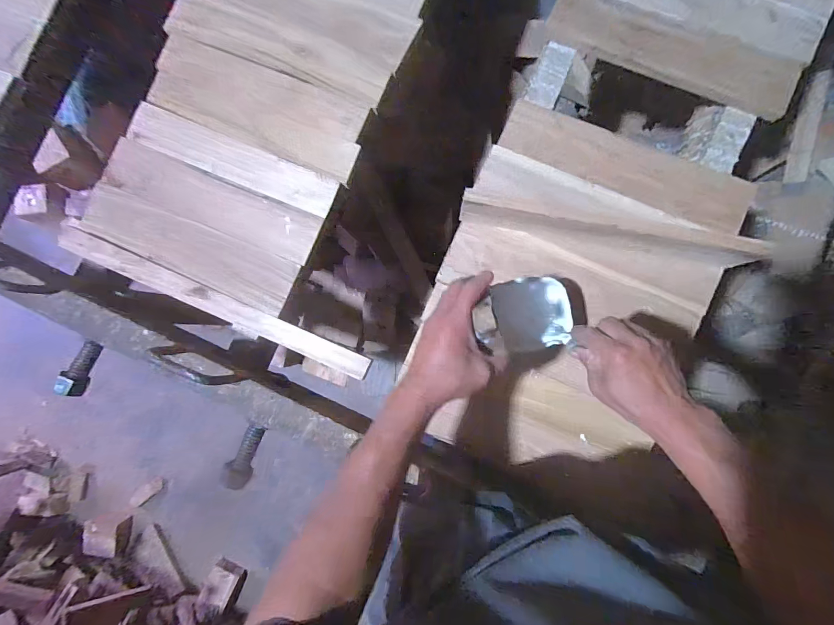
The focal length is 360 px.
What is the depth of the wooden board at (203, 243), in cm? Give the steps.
Edges: (88, 204), (289, 292)
Physical size ≈ 38.1 cm
Apparent size = √((289 - 88)² + (292 - 204)²) = 219 px
Distance from the camera = focal length × physical size / apparent size = 360 × 38.1 / 219 = 62.6 cm
